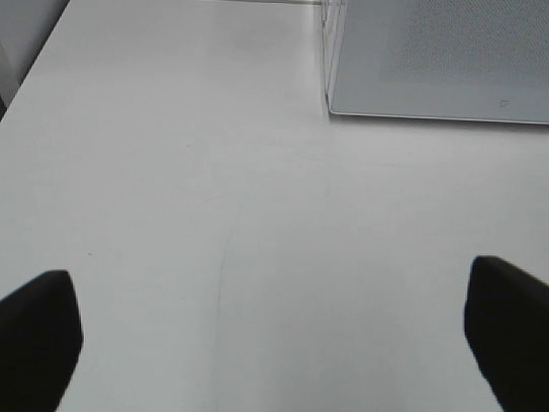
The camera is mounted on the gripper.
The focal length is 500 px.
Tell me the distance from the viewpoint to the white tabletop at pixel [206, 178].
19.4 inches.

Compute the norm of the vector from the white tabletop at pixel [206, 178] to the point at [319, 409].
9.4 inches.

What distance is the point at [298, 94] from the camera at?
22.9 inches.

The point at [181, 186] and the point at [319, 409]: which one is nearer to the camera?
The point at [319, 409].

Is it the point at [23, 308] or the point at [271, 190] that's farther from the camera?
The point at [271, 190].

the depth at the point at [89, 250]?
17.2 inches.

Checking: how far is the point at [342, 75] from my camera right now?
19.6 inches.

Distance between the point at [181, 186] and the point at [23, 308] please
15.5 inches.

